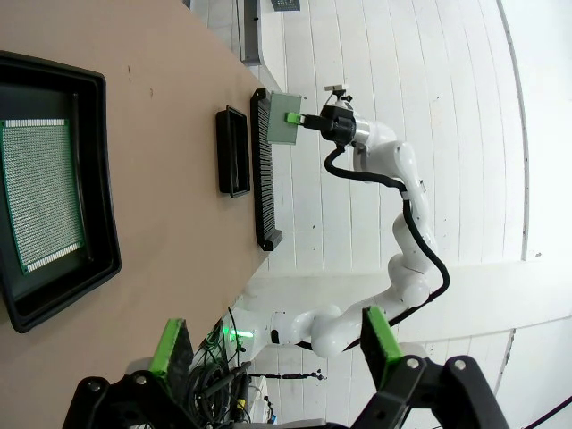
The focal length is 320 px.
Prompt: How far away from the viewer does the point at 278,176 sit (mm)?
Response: 2102mm

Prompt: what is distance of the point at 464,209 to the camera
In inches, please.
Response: 75.7in

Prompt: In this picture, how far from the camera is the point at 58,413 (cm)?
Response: 19.3cm

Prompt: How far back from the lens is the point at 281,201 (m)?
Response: 2.118m

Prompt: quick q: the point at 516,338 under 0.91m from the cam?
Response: No

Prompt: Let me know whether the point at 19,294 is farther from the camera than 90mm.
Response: Yes

